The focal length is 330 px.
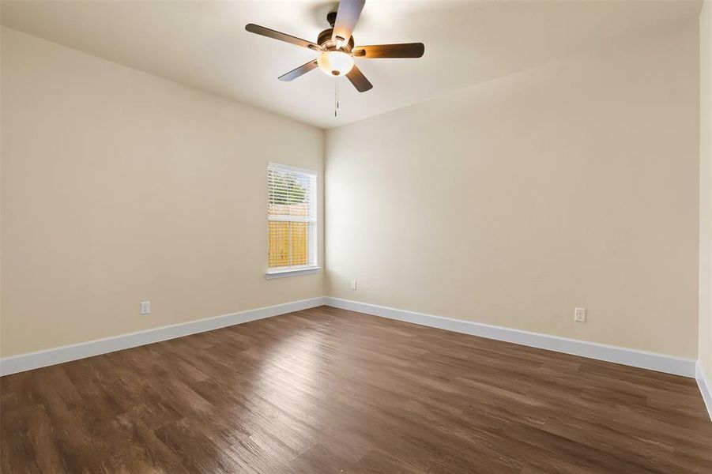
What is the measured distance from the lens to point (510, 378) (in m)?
2.46

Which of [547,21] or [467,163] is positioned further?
[467,163]

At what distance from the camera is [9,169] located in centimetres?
255

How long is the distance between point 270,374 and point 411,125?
3194 millimetres

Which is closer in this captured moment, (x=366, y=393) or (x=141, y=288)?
(x=366, y=393)

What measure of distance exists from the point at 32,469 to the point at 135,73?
3.20m

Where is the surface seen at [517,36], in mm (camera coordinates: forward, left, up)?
(2646, -1290, 1603)

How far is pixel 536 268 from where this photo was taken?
3.19m

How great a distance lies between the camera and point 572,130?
2984 mm

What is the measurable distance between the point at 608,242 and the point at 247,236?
3.74 metres

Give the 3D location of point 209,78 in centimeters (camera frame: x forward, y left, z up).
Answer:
(335, 149, 161)

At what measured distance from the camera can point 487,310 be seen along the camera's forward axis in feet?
11.5

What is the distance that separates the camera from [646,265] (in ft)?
8.75

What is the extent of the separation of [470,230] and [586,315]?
4.26 ft

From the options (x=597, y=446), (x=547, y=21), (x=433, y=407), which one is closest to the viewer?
(x=597, y=446)

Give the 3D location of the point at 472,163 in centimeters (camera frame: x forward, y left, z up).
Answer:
(360, -127, 80)

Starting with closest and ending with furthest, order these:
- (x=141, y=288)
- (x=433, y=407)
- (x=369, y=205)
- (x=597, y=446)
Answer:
(x=597, y=446) < (x=433, y=407) < (x=141, y=288) < (x=369, y=205)

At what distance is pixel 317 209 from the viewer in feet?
16.5

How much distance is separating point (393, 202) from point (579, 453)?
312cm

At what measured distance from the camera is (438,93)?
375cm

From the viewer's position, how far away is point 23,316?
2605mm

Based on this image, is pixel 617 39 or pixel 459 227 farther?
pixel 459 227

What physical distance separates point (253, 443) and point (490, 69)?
3.56 meters
